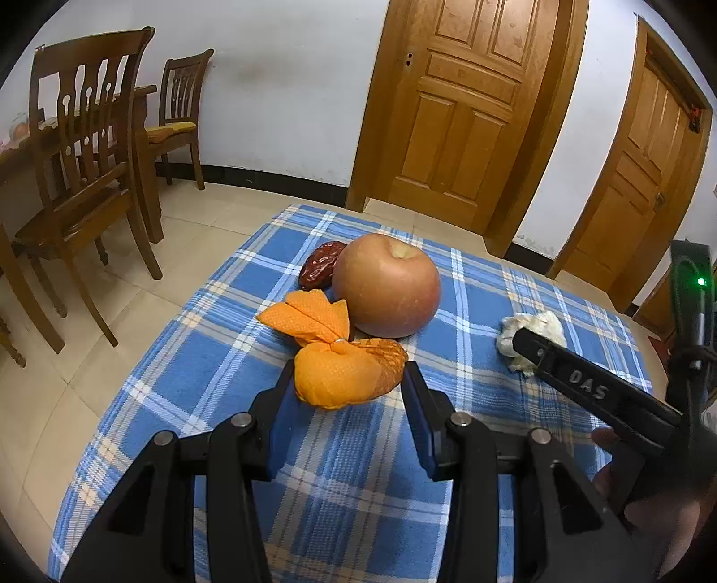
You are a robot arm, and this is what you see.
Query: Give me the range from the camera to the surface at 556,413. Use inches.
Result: 6.4 inches.
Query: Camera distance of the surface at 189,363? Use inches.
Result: 5.9 inches.
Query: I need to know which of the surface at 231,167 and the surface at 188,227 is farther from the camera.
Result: The surface at 231,167.
